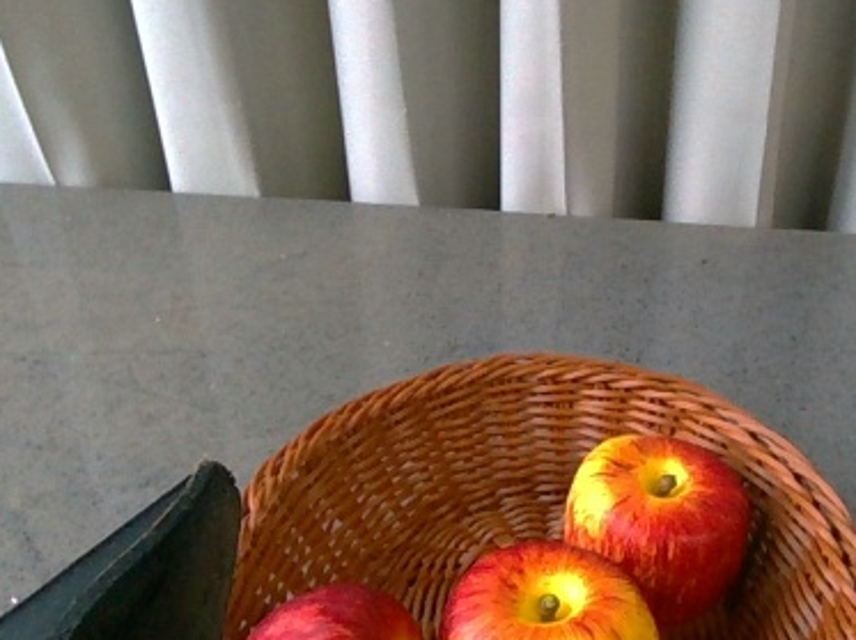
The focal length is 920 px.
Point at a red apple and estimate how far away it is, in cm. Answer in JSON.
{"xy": [659, 503], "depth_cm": 33.7}
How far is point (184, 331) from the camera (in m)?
0.580
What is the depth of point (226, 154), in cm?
72.0
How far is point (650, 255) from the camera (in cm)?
65.7
